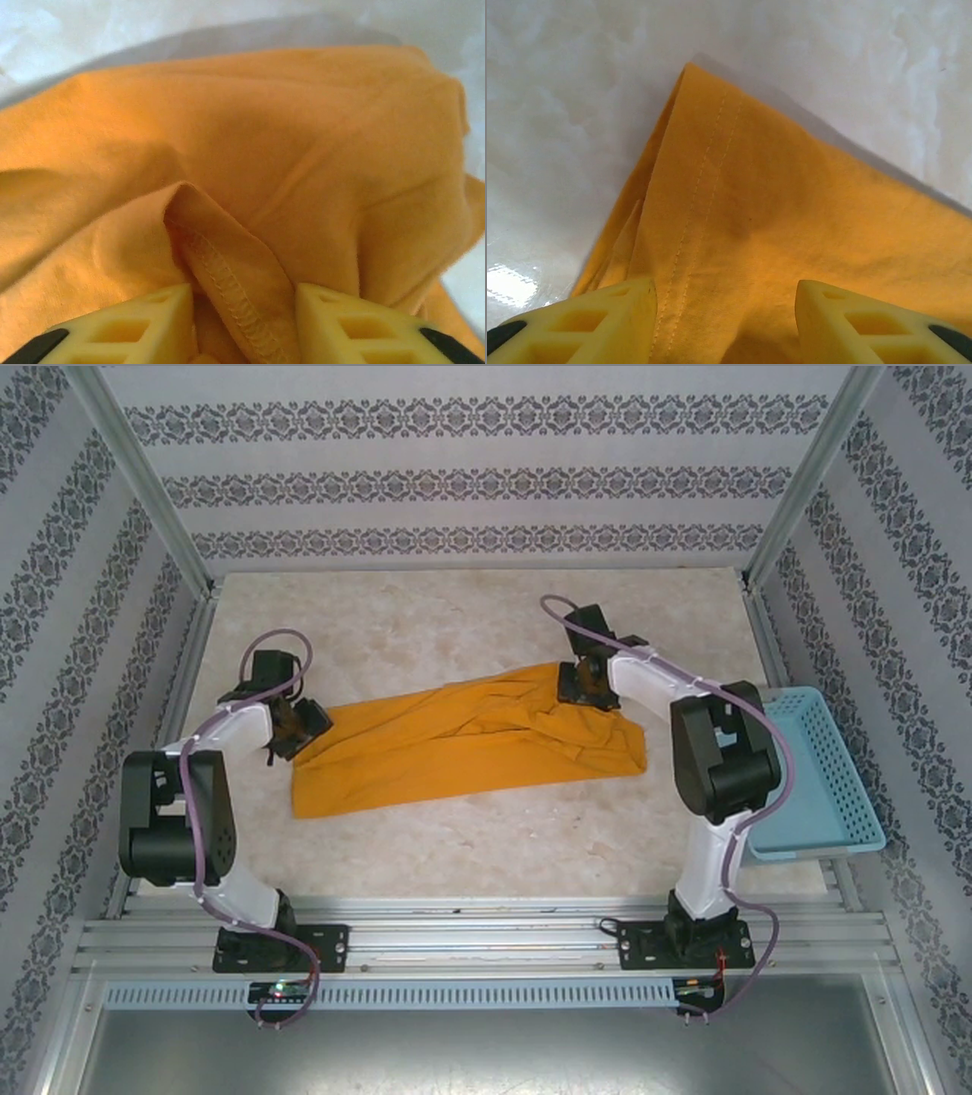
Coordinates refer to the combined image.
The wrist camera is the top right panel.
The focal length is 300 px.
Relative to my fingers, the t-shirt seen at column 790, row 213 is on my right.
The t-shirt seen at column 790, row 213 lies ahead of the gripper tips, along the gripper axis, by 3.1cm.
